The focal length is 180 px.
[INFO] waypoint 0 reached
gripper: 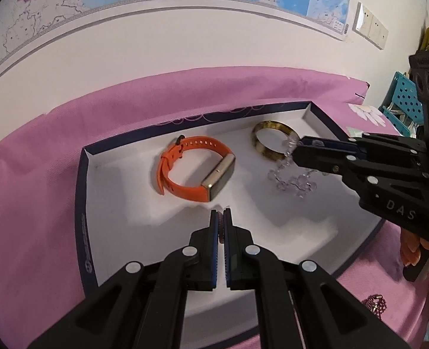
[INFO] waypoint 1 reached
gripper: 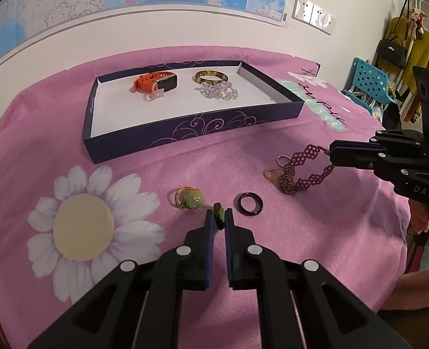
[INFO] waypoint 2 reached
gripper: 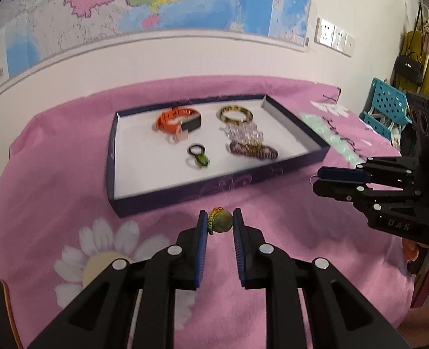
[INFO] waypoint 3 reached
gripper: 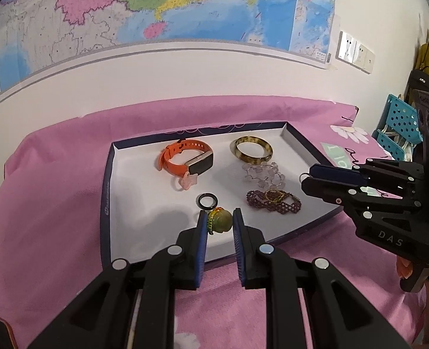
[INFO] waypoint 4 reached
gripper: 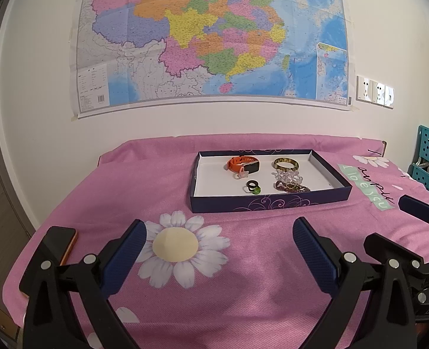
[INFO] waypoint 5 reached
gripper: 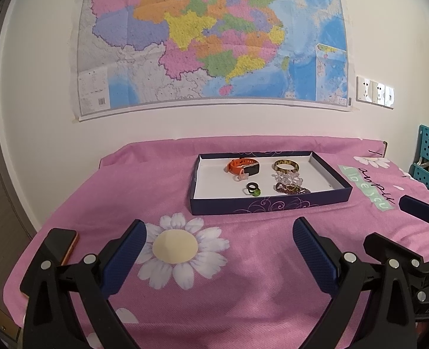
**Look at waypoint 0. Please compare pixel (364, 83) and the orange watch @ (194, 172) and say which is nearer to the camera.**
the orange watch @ (194, 172)

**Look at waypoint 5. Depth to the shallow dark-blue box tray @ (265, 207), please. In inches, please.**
roughly 11.0 inches

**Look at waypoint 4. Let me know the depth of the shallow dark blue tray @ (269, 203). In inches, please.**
roughly 11.0 inches

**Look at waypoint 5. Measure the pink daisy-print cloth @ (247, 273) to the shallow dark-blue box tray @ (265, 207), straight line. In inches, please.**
roughly 4.7 inches

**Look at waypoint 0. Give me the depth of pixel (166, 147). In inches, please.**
roughly 7.3 inches

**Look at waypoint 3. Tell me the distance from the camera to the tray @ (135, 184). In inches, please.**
roughly 8.5 inches

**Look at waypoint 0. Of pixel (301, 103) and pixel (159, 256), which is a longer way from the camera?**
pixel (301, 103)

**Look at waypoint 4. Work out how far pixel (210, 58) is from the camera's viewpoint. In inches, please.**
roughly 16.4 inches

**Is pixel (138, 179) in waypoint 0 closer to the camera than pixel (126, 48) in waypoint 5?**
yes

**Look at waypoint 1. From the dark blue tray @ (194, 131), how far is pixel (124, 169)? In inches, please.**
roughly 3.3 inches

